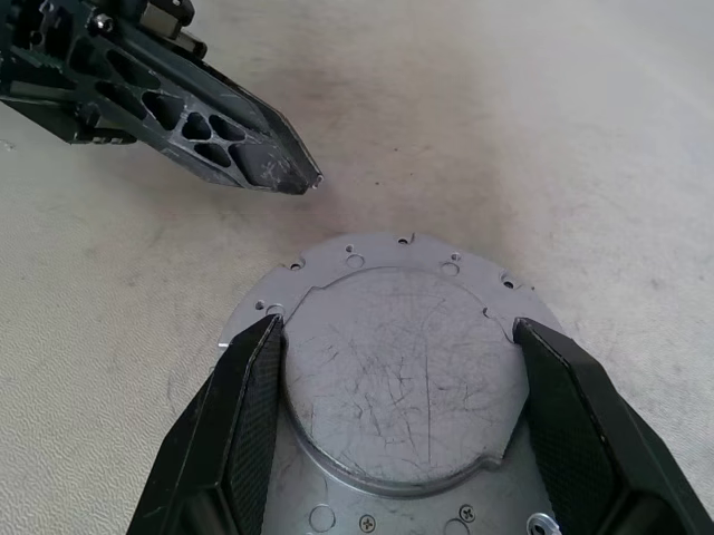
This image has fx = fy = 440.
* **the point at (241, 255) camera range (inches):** 6
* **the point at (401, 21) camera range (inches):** 11
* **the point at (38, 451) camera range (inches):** 4
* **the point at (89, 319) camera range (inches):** 6
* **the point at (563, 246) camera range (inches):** 7
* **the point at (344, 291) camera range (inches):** 4
